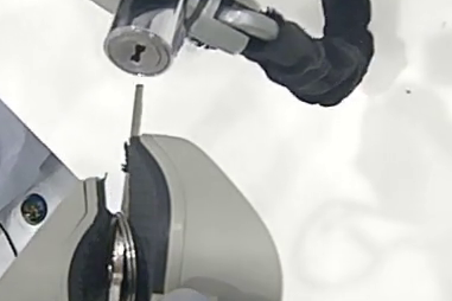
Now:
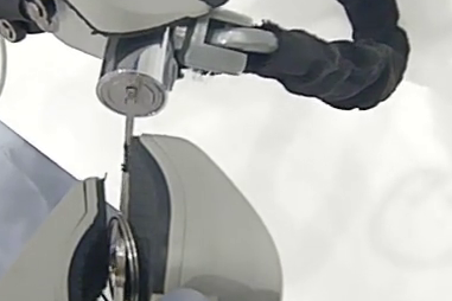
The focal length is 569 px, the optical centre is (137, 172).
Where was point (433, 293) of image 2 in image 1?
[343, 281]
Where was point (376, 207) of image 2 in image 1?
[308, 195]
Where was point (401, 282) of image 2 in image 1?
[316, 267]
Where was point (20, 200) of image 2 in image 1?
out of view
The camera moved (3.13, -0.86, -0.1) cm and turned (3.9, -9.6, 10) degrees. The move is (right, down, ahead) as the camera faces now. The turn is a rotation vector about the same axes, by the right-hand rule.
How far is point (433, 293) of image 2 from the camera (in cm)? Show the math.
Same point in image 1: (343, 281)
Lens distortion: too large to triangulate
Depth by eye ≈ 38.2 cm
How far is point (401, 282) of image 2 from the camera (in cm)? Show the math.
Same point in image 1: (316, 267)
Lens distortion: too large to triangulate
Depth by eye ≈ 39.4 cm
